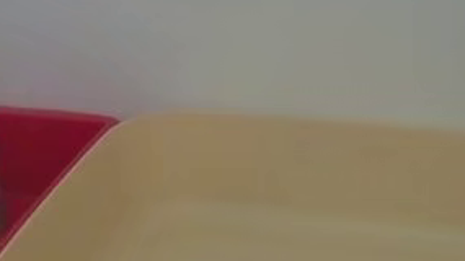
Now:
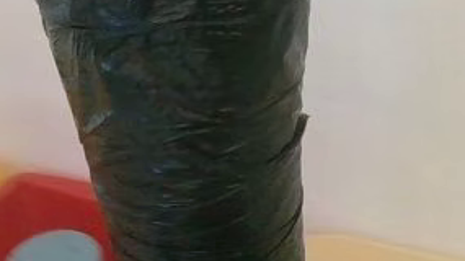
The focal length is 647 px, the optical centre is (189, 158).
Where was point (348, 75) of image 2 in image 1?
out of view
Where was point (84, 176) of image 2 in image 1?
out of view
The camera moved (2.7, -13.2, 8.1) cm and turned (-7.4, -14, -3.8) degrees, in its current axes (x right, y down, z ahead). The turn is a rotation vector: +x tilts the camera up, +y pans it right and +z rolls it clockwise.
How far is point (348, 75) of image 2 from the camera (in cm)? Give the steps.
Same point in image 1: out of view, so can't triangulate
Depth ≈ 31.9 cm
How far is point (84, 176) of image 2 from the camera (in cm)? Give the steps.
Same point in image 1: out of view, so can't triangulate
Depth ≈ 44.6 cm
